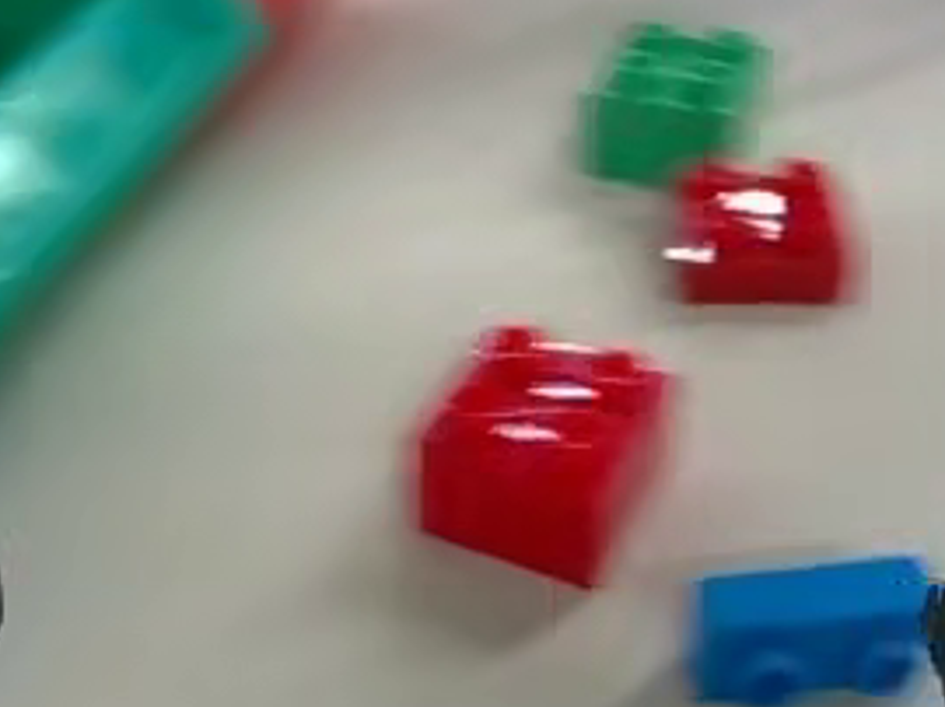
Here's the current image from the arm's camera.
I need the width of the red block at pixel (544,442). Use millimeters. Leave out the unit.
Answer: 36
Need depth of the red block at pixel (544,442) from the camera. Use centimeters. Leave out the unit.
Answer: 20.1
